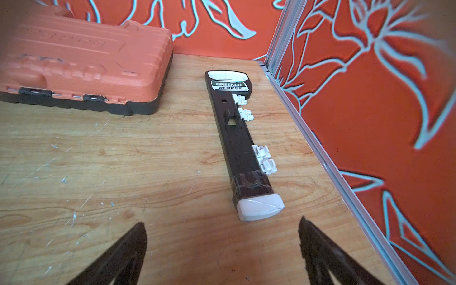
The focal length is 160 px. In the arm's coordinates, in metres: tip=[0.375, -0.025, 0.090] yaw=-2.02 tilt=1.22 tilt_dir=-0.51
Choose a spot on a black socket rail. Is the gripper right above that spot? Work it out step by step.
Black socket rail: pixel (237, 138)
Spot straight below the gripper: (210, 255)
Error right in the image ≈ 0.028 m
Error up in the image ≈ 0.130 m
Image right, in the arm's axes = (cos(yaw), sin(yaw)) = (cos(-2.02), sin(-2.02)) = (-0.434, -0.901)
Image up, in the arm's axes = (-sin(yaw), cos(yaw)) = (0.901, -0.434)
Move = error right × image right + error up × image up = 0.028 × (-0.434, -0.901) + 0.130 × (0.901, -0.434) = (0.105, -0.082) m
Target = tip + move = (0.375, -0.025) + (0.105, -0.082) = (0.480, -0.107) m
Distance to move = √(0.105² + (-0.082)²) = 0.133 m
Lined up (within 0.02 m)? 0.133 ≥ 0.02, so no
